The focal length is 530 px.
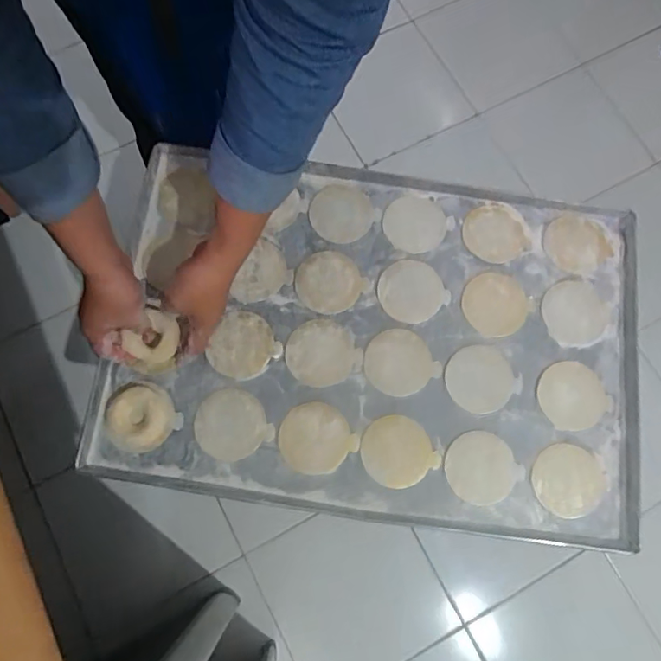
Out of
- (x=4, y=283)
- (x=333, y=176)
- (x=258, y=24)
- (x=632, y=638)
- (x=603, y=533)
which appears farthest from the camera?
(x=4, y=283)

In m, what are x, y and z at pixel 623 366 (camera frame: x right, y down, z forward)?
(0.341, 0.042, 0.613)

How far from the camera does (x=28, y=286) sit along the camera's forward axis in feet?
3.59

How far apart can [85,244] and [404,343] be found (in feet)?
1.15

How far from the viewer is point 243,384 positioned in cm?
60.0

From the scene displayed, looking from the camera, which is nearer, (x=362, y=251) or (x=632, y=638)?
(x=362, y=251)

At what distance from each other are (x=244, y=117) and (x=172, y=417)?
33.9 cm

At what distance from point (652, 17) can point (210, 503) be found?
5.032 feet

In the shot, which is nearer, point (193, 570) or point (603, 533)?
point (603, 533)

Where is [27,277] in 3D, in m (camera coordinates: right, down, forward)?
(-0.633, -0.111, 1.100)

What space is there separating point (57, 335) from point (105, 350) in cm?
62.9

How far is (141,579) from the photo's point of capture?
892mm

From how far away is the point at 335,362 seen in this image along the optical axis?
1.986ft

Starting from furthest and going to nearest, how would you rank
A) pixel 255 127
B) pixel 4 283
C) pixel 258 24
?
pixel 4 283 → pixel 255 127 → pixel 258 24

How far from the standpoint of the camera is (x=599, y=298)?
0.65m

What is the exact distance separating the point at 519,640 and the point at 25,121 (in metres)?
1.10

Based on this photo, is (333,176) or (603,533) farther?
(333,176)

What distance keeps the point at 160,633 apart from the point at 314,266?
0.64 metres

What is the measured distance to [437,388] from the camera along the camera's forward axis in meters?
0.60

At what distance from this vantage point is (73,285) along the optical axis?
3.687 feet

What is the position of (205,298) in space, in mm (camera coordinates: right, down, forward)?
(-120, -30, 507)

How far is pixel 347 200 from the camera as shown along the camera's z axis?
65.9cm

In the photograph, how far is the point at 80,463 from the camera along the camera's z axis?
57.2 cm
